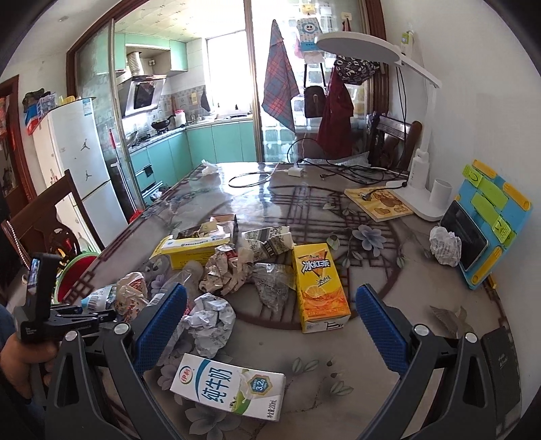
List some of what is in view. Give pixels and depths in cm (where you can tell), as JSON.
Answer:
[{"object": "yellow drink carton", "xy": [318, 288], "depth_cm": 25.3}, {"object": "milk carton", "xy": [230, 384], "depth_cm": 15.6}, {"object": "desk lamp", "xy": [419, 189], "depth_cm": 48.9}, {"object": "book", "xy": [378, 202], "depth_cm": 47.4}, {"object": "crumpled paper ball", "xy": [211, 320], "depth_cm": 21.5}, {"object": "phone stand", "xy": [483, 223]}]

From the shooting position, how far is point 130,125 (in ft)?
6.76

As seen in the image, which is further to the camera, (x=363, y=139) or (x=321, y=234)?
(x=363, y=139)

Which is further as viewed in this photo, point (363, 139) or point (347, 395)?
point (363, 139)

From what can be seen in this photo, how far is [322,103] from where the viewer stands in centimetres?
95.4

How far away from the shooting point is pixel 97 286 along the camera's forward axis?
303 millimetres

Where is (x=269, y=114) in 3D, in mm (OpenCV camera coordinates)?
(-10, -641, 1056)

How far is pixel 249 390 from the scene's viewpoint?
15.1 cm

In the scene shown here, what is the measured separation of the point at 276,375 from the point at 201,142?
9.992ft

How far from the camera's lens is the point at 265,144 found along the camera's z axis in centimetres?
124.3

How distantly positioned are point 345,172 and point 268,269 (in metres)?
0.53

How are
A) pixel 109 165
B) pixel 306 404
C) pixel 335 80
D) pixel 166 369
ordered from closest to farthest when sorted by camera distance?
pixel 306 404, pixel 166 369, pixel 335 80, pixel 109 165

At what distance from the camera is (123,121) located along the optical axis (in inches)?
75.76

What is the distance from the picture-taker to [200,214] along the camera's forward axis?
0.49 metres

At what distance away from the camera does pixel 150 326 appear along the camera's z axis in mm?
70

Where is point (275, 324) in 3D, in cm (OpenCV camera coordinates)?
(0.6, 12.6, 25.2)

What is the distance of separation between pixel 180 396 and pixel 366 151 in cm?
125.1

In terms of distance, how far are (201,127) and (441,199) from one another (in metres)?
2.91
